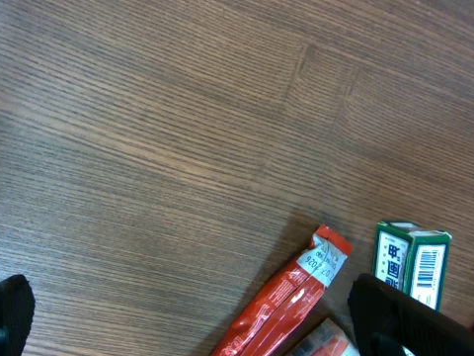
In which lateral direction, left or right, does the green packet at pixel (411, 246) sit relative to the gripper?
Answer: Right.
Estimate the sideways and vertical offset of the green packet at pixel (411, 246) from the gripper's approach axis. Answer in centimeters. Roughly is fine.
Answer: 13 cm right / 5 cm down.
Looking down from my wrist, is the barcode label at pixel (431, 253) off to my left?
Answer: No.
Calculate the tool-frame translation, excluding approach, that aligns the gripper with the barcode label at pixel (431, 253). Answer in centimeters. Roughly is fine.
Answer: 14 cm right / 5 cm down.
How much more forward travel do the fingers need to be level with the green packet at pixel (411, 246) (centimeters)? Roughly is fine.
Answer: 8 cm.
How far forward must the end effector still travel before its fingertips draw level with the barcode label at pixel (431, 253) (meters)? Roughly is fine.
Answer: 0.08 m.
